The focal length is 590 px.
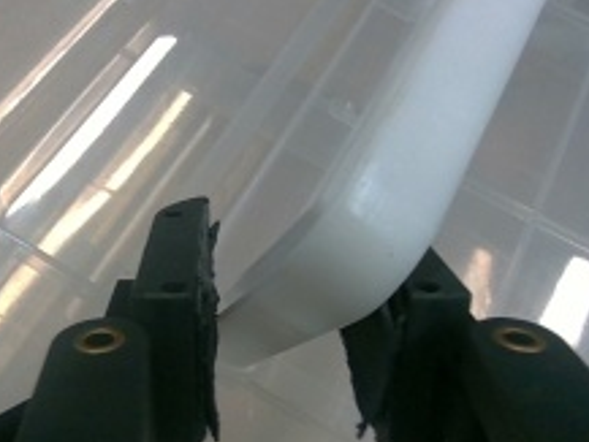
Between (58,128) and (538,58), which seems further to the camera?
(538,58)

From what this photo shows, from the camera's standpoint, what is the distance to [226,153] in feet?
1.086

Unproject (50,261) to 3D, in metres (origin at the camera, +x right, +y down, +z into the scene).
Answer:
(-0.122, 0.020, 0.283)

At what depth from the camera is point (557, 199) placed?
1.187 ft

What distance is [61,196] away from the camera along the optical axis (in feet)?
0.981

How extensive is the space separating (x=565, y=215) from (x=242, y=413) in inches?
8.66

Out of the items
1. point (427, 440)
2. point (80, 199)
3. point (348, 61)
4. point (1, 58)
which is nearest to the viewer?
point (427, 440)

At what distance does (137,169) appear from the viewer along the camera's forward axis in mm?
315

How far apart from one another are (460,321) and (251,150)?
0.859ft

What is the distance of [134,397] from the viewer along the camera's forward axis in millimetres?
63

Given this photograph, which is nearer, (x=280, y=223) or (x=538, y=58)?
(x=280, y=223)

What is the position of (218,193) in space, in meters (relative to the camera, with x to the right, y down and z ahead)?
(-0.042, -0.015, 0.319)

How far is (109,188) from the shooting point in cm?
30.7

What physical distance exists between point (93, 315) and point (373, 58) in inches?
9.14

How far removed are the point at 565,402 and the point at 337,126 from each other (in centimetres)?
29.6

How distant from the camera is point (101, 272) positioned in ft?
0.938

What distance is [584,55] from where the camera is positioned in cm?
41.7

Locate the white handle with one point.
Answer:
(413,164)
